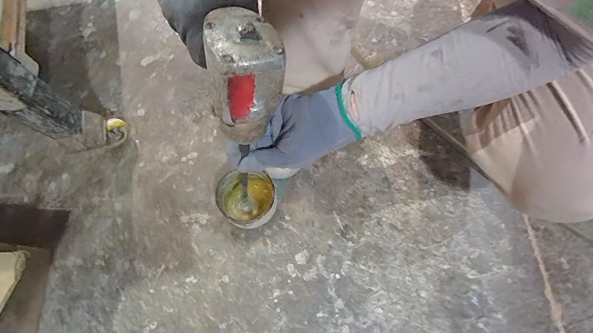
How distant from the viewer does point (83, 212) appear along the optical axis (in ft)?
1.472

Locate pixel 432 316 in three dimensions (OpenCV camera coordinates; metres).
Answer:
(0.189, 0.208, 0.414)

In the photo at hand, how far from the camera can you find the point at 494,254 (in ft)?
1.451

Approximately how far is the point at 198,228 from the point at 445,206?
0.380 m

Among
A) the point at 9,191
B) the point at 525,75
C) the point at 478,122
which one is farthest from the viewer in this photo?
the point at 9,191

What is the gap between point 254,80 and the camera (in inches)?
8.40

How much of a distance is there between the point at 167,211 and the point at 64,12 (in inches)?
18.29

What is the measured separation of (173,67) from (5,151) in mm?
295

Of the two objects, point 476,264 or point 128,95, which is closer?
point 476,264

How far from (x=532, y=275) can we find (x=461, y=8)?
522mm

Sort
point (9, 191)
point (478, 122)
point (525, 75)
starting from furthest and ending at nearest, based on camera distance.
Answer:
point (9, 191)
point (478, 122)
point (525, 75)

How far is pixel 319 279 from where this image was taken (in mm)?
427

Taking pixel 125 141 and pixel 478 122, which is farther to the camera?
pixel 125 141

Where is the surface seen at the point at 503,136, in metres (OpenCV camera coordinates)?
(0.223, -0.033, 0.323)

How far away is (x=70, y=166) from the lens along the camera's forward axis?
0.474 metres

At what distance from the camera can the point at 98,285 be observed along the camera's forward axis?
1.368ft

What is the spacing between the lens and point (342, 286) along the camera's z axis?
0.424 metres

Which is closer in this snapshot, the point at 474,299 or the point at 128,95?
the point at 474,299

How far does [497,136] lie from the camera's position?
0.329m

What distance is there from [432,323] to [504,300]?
0.113 m

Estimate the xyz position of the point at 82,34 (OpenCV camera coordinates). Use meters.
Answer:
(-0.404, -0.248, 0.564)

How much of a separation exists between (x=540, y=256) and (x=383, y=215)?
23.9 centimetres

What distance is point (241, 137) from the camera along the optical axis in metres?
0.273
